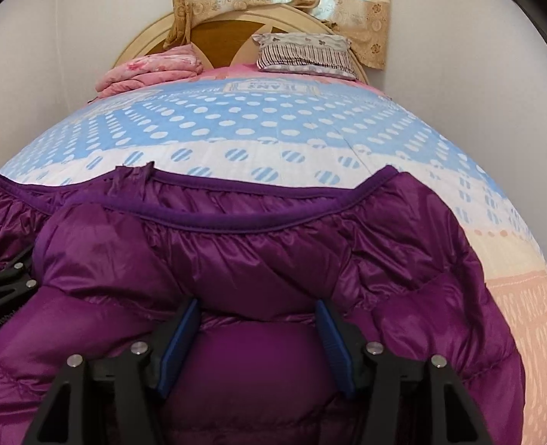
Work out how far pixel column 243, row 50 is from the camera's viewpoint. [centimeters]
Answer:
It's 118.9 centimeters away.
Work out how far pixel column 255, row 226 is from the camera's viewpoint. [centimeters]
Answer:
It's 10.3 centimeters away.
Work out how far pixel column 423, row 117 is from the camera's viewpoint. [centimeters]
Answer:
It's 140.1 centimeters away.
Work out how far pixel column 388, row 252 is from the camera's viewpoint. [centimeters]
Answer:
It's 11.1 centimeters away.
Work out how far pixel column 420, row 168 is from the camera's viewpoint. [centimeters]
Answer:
It's 29.6 centimeters away.
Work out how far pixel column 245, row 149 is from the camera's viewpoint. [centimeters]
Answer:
It's 29.0 centimeters away.
